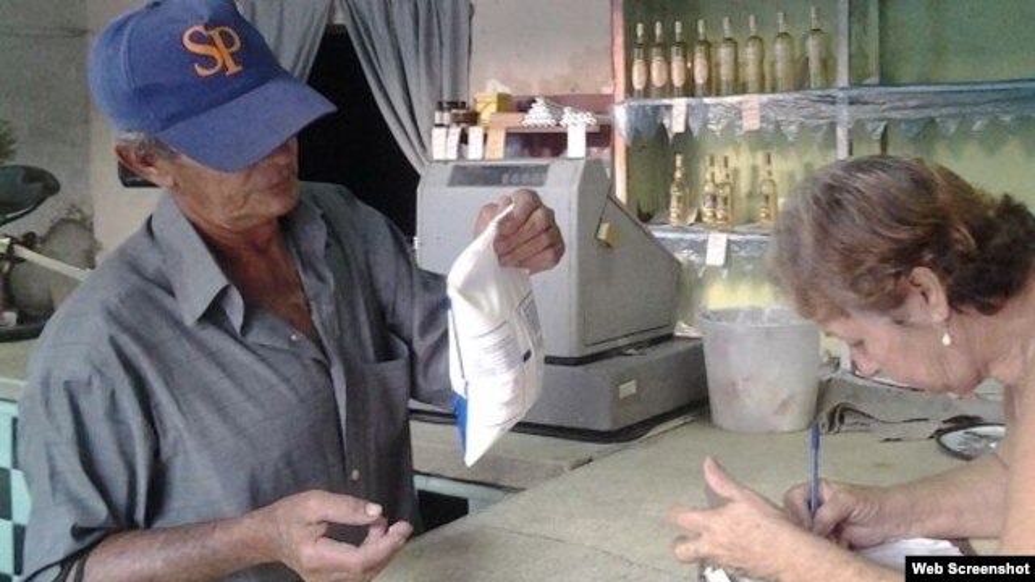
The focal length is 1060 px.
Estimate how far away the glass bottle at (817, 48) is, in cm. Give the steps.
Opposite edges: (816, 7), (816, 89)
True span ≈ 30.9 cm
Span in pixels = 89 - 7 = 82 px
Depth = focal length · true span / span in pixels = 1060 · 30.9 / 82 = 399.4 cm
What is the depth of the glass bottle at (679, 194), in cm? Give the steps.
Opposite edges: (678, 153), (678, 226)
True span ≈ 30.2 cm
Span in pixels = 226 - 153 = 73 px
Depth = focal length · true span / span in pixels = 1060 · 30.2 / 73 = 438.5 cm
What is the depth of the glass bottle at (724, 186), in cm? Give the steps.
Opposite edges: (724, 155), (724, 226)
True span ≈ 28.7 cm
Span in pixels = 226 - 155 = 71 px
Depth = focal length · true span / span in pixels = 1060 · 28.7 / 71 = 428.5 cm
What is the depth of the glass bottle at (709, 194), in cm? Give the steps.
Opposite edges: (710, 154), (708, 225)
True span ≈ 28.8 cm
Span in pixels = √((710 - 708)² + (225 - 154)²) = 71 px
Depth = focal length · true span / span in pixels = 1060 · 28.8 / 71 = 430.0 cm
